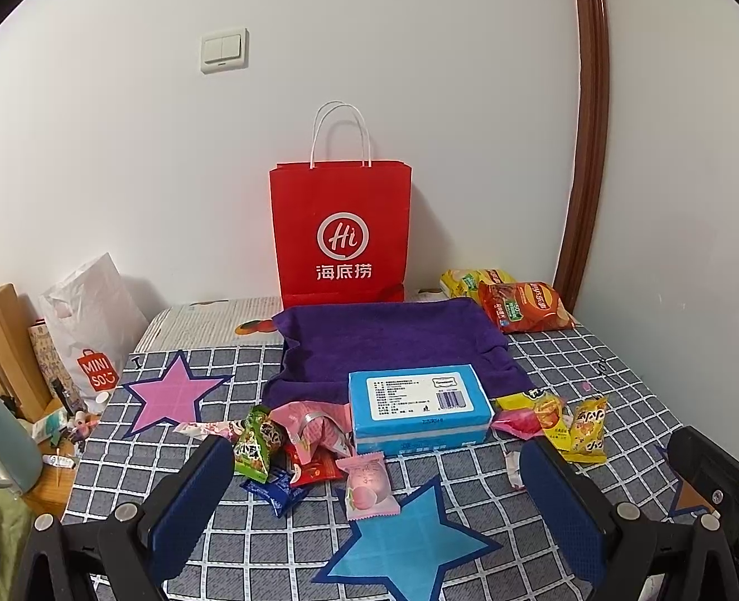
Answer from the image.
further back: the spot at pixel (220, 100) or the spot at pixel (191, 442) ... the spot at pixel (220, 100)
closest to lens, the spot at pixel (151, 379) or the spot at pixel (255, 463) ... the spot at pixel (255, 463)
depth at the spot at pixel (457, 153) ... 64.1 cm
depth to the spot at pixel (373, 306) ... 59.5 cm
